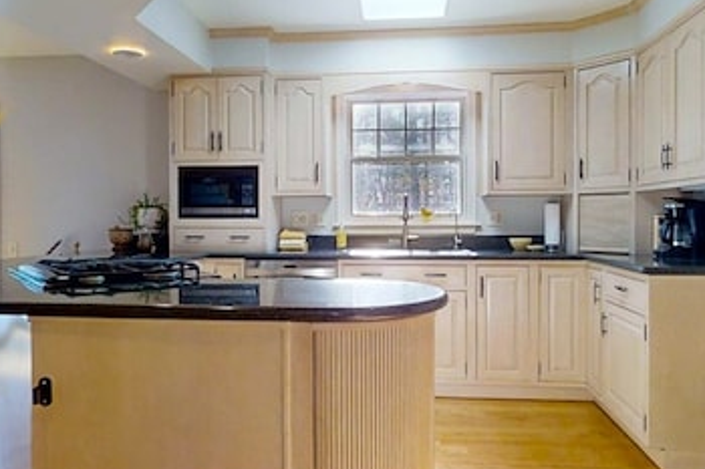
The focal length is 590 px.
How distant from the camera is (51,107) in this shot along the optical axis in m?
4.62

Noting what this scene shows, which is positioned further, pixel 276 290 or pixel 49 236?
pixel 49 236

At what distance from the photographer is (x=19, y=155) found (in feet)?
15.2

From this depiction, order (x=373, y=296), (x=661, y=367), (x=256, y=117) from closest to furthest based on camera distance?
(x=373, y=296)
(x=661, y=367)
(x=256, y=117)

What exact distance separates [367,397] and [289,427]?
0.22 metres

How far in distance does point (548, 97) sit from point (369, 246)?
5.38ft

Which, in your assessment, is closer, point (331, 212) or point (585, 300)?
point (585, 300)

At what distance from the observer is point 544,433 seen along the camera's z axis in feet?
10.5

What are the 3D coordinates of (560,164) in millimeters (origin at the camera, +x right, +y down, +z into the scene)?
(1425, -484, 3983)

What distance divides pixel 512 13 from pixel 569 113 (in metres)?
0.78

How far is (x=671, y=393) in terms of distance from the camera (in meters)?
2.81

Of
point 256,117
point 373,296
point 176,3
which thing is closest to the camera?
point 373,296

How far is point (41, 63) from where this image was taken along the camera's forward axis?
182 inches

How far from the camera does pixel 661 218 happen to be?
3.32 meters

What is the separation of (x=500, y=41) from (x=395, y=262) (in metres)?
1.72

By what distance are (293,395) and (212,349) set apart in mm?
246

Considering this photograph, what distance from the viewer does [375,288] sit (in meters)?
1.88

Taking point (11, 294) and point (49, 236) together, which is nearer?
point (11, 294)

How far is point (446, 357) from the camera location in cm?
383

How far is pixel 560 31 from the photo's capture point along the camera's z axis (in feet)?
13.0

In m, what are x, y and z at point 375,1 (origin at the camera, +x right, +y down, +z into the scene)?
(0.15, -1.52, 3.76)

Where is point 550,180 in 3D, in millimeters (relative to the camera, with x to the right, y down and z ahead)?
(1363, -376, 4005)

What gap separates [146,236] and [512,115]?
9.06 ft
